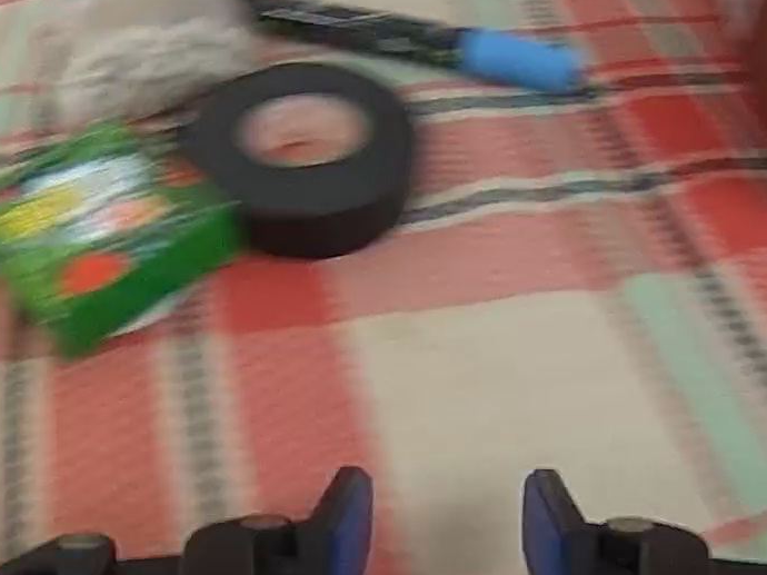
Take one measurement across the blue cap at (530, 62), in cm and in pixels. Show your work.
Real size ≈ 4.4 cm
Edge pixels: (459, 48), (579, 73)
Size in the image = √((579 − 459)² + (73 − 48)²) = 123 px
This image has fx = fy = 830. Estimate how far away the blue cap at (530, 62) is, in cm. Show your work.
Depth = focal length × real size ÷ size in the image = 830 × 4.4 ÷ 123 = 29.7 cm
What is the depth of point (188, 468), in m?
0.185
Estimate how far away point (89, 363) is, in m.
0.202
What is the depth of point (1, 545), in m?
0.167
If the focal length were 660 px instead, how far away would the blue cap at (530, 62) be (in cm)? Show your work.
Depth = focal length × real size ÷ size in the image = 660 × 4.4 ÷ 123 = 23.6 cm
